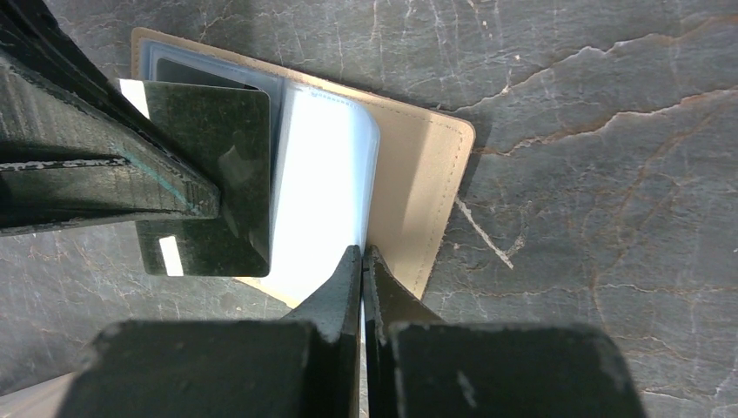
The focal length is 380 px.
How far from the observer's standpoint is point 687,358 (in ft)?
0.403

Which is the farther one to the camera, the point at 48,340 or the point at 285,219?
the point at 48,340

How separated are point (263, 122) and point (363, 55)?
4.6cm

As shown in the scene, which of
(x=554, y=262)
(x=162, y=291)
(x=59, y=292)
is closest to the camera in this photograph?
(x=554, y=262)

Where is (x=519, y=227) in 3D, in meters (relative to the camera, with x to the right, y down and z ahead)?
(0.054, 0.006, 0.132)

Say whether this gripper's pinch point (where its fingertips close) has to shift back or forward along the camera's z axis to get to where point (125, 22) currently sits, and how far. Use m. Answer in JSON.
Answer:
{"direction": "forward", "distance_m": 0.027}

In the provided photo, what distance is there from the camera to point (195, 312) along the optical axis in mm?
213

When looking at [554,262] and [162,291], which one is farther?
[162,291]

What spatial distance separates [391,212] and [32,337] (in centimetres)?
33.4

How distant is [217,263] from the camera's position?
0.166m

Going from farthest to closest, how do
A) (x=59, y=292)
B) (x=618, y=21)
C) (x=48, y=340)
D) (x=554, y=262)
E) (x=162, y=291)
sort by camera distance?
(x=48, y=340) → (x=59, y=292) → (x=162, y=291) → (x=554, y=262) → (x=618, y=21)

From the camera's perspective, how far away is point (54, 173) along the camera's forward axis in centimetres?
12.6

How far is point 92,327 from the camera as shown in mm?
261

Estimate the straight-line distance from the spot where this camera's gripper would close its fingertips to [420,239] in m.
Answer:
0.023

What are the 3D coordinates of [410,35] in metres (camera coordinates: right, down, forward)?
(0.015, -0.060, 0.129)

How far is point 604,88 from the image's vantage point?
112 mm

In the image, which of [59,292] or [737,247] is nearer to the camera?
[737,247]

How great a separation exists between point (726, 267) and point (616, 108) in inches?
2.29

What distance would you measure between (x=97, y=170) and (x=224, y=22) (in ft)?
0.254

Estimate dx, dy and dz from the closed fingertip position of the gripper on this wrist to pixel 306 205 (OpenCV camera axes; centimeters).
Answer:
(-2.4, -1.9, 1.0)

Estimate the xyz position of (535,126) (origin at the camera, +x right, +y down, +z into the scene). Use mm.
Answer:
(55, -27, 122)

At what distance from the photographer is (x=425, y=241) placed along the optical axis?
5.71 inches

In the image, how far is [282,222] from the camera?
166 mm

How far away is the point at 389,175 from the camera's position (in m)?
0.142

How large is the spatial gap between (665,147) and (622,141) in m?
0.011

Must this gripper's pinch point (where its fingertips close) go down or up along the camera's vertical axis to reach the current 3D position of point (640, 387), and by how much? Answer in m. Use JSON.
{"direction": "down", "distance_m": 0.045}

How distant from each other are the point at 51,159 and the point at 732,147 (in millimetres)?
208
